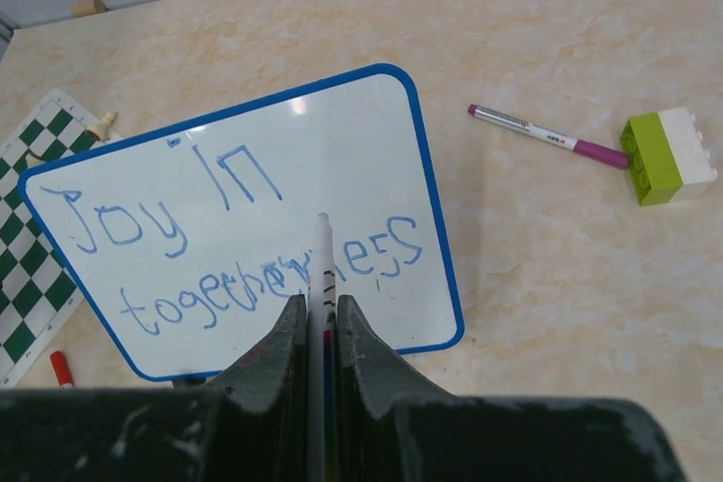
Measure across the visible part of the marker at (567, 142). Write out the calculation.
True span ≈ 14.1 cm
Opposite edges: (468, 109), (628, 163)
Span in the image = √((628 − 468)² + (163 − 109)²) = 169 px
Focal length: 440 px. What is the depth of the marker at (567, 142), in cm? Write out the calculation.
Distance from the camera = focal length × true span ÷ span in the image = 440 × 14.1 ÷ 169 = 36.7 cm
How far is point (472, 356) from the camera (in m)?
0.342
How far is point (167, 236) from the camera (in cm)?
32.2
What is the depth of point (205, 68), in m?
0.560
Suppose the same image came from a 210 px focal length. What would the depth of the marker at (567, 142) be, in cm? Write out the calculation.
Distance from the camera = focal length × true span ÷ span in the image = 210 × 14.1 ÷ 169 = 17.5 cm
